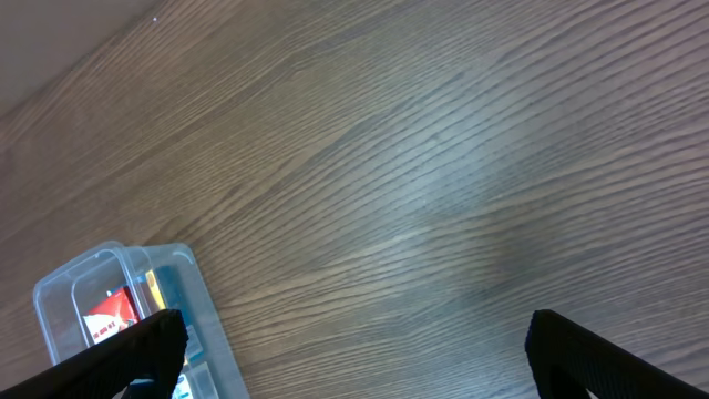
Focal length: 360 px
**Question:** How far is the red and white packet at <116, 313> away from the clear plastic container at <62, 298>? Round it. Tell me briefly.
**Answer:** ~2 in

